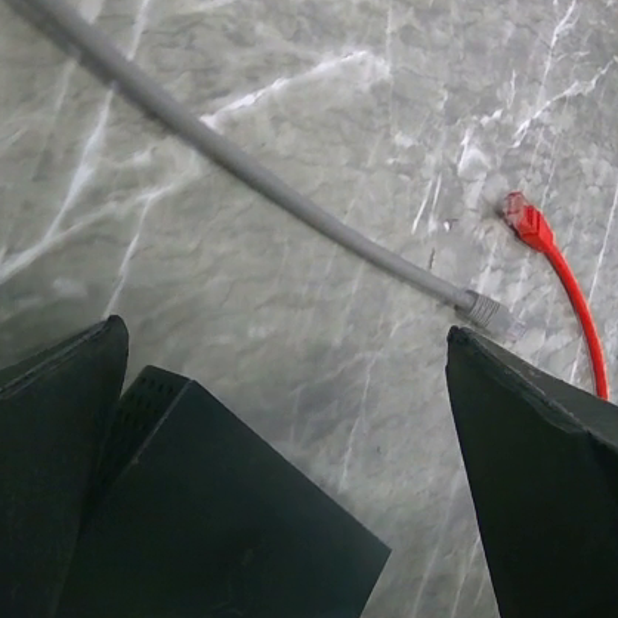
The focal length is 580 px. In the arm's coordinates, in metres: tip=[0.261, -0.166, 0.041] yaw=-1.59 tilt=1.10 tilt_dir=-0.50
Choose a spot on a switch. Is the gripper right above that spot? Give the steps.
Switch: at (221, 516)
Going straight down, the gripper lands at: (214, 329)
Gap right in the picture ≈ -0.008 m
Gap up in the picture ≈ -0.048 m
Picture right, in the arm's axes = (cos(yaw), sin(yaw)) = (cos(-1.59), sin(-1.59)) = (-0.019, -1.000)
Picture up, in the arm's axes = (-sin(yaw), cos(yaw)) = (1.000, -0.019)
Move = gap right × picture right + gap up × picture up = -0.008 × (-0.019, -1.000) + (-0.048) × (1.000, -0.019) = (-0.048, 0.009) m
New position = tip + move = (0.261, -0.166) + (-0.048, 0.009) = (0.213, -0.157) m
Length of the move = √((-0.048)² + 0.009²) = 0.049 m
Lined up (within 0.02 m)? 0.049 ≥ 0.02, so no
